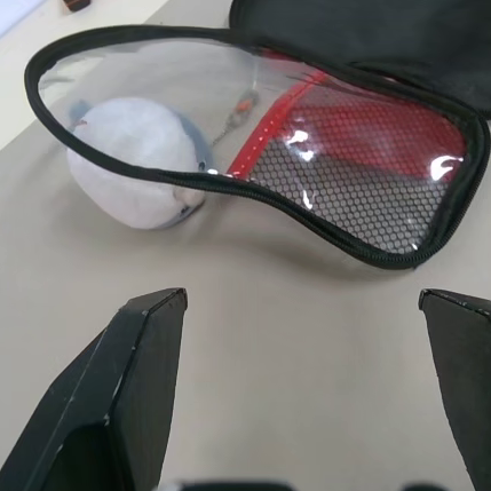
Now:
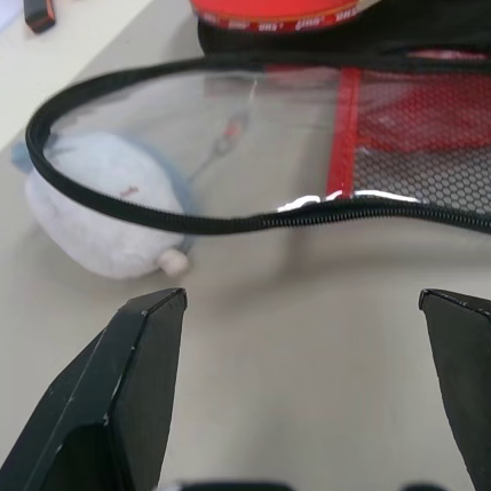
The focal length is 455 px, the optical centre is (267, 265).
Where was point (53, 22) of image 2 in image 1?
[88, 1]
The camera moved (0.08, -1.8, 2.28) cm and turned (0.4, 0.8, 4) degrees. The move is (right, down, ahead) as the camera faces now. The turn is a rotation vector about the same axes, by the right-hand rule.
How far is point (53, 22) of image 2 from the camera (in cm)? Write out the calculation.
In image 1: (88, 1)
Lens distortion: too large to triangulate
Depth by eye ≈ 43.1 cm
